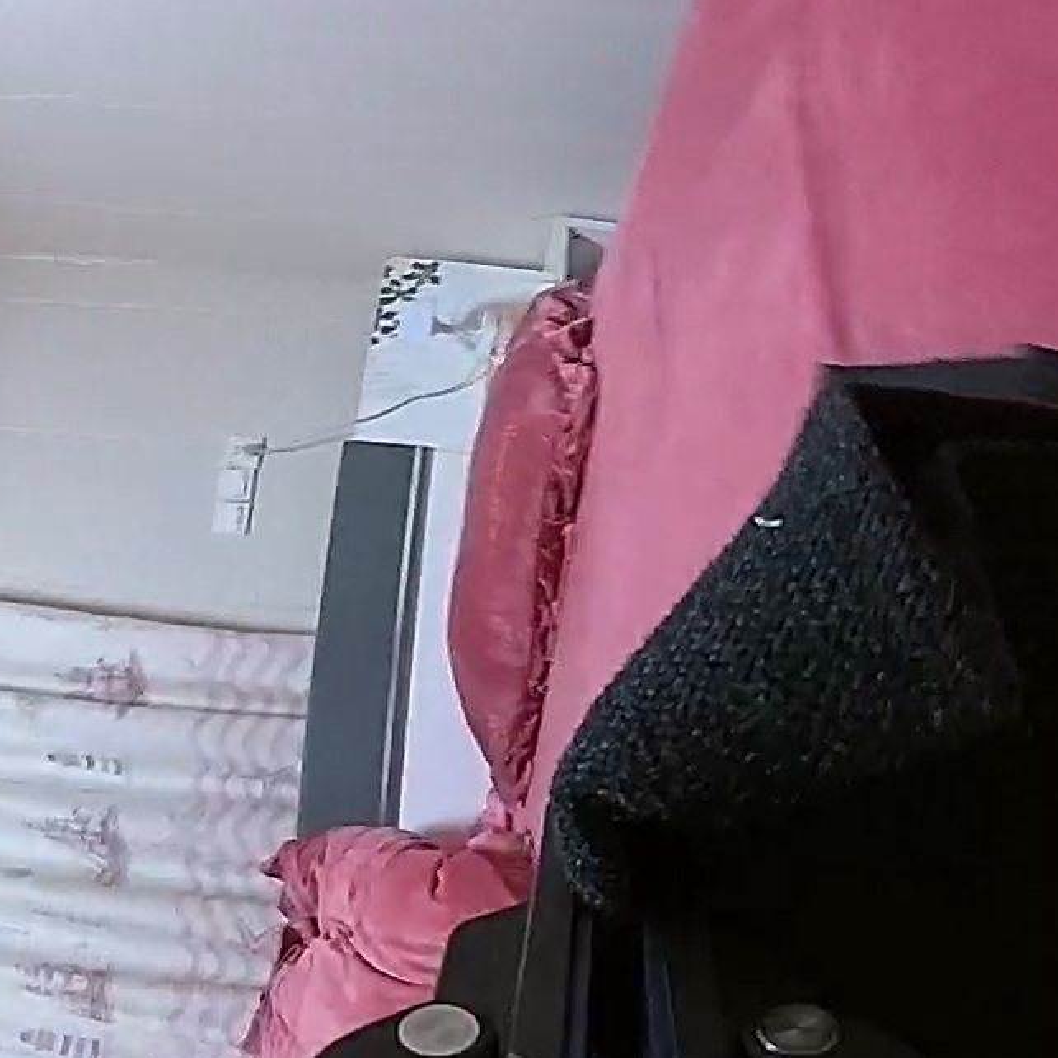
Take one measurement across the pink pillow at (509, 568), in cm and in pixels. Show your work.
Physical size ≈ 71.8 cm
Opposite edges: (479, 746), (558, 286)
Size in the image = √((558 − 479)² + (746 − 286)²) = 467 px
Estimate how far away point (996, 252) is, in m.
0.349
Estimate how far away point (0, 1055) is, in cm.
162.6
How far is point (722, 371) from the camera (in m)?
0.668
